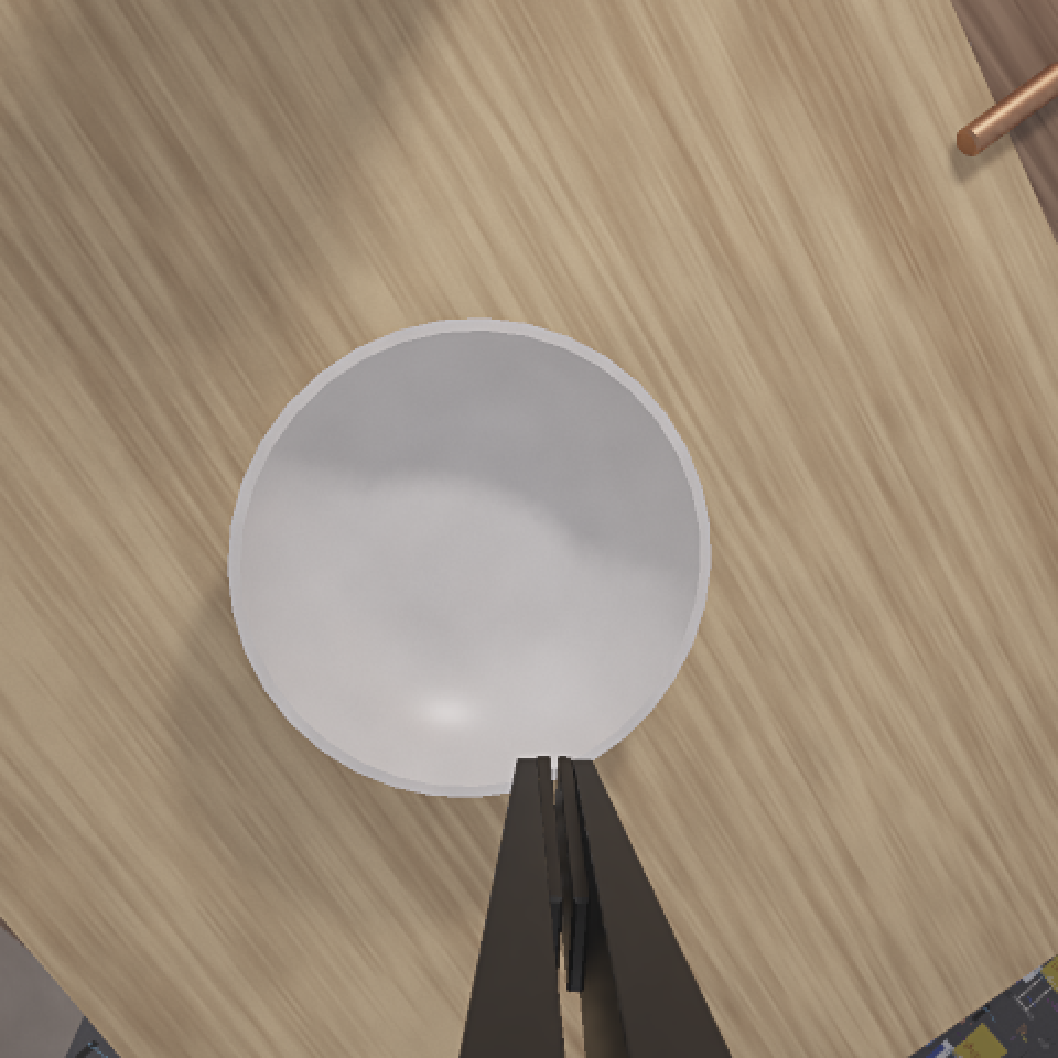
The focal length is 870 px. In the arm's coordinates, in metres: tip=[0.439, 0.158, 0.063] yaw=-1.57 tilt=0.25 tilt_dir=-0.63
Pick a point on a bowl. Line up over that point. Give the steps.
Bowl: at (468, 556)
Spot straight below the gripper: (460, 605)
Gap right in the image: about 0.002 m
Gap up in the image: about 0.015 m
Image right, in the arm's axes = (cos(yaw), sin(yaw)) = (cos(-1.57), sin(-1.57)) = (0.001, -1.000)
Image up, in the arm's axes = (-sin(yaw), cos(yaw)) = (1.000, 0.001)
Move = gap right * image right + gap up * image up = 0.002 * (0.001, -1.000) + 0.015 * (1.000, 0.001) = (0.015, -0.002) m
Goal = tip + move = (0.439, 0.158) + (0.015, -0.002) = (0.454, 0.156) m
Distance to move = sqrt(0.015^2 + (-0.002)^2) = 0.015 m
Lined up before moving (within 0.02 m)? 0.015 < 0.02, so yes
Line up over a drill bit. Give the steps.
Drill bit: at (1054, 78)
Spot straight below the gripper: (460, 605)
Gap right in the image: about 0.171 m
Gap up in the image: about 0.157 m
Image right, in the arm's axes = (cos(yaw), sin(yaw)) = (cos(-1.57), sin(-1.57)) = (0.001, -1.000)
Image up, in the arm's axes = (-sin(yaw), cos(yaw)) = (1.000, 0.001)
Move = gap right * image right + gap up * image up = 0.171 * (0.001, -1.000) + 0.157 * (1.000, 0.001) = (0.157, -0.171) m
Goal = tip + move = (0.439, 0.158) + (0.157, -0.171) = (0.596, -0.013) m
Distance to move = sqrt(0.157^2 + (-0.171)^2) = 0.232 m
Lined up before moving (within 0.02 m)? 0.232 >= 0.02, so no
